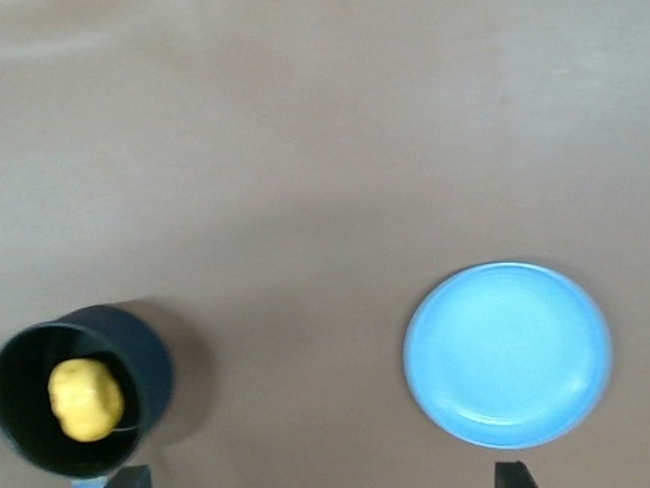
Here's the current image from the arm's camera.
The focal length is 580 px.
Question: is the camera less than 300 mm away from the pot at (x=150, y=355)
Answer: nope

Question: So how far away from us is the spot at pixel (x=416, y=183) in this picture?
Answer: around 587 mm

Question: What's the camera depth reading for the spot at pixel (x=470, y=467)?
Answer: around 628 mm

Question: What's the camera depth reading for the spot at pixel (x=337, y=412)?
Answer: around 647 mm

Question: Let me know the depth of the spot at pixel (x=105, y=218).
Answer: around 656 mm

